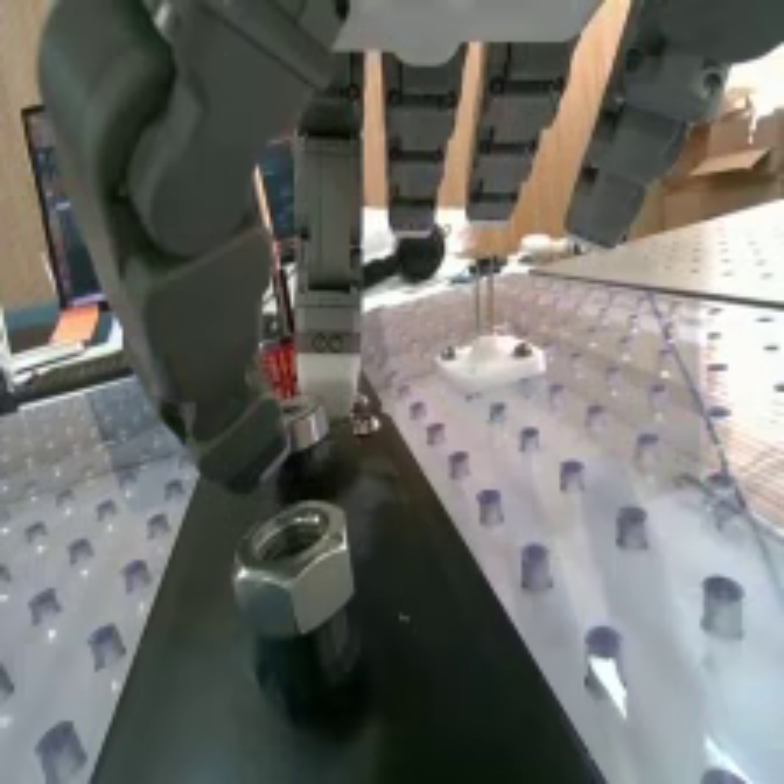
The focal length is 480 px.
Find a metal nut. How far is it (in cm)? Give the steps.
Location: (292, 572)
Edge pixels: (236, 568), (351, 568)
Size in the image = 351 - 236 = 115 px
Physical size: about 1.8 cm
Distance = focal length * physical size / size in the image = 480 * 1.8 / 115 = 7.5 cm
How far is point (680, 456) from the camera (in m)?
0.128
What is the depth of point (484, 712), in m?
0.068
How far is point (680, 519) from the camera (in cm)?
10.7
